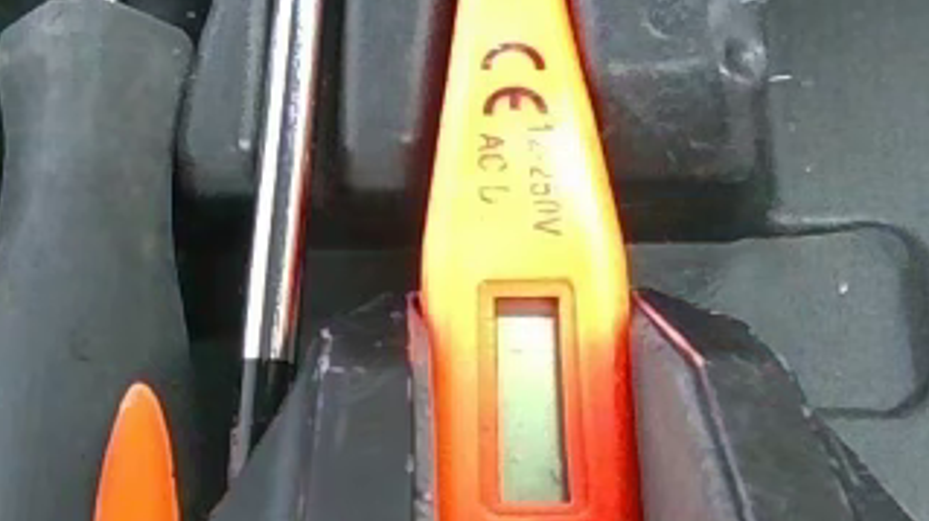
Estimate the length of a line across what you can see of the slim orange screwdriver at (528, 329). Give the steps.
Real size ≈ 1.6 cm
Endpoints: (427, 334), (627, 325)
Size in the image = √((627 - 427)² + (334 - 325)²) = 200 px
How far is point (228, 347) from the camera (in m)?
0.111
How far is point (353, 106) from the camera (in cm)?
10.9
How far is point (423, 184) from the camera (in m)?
0.108
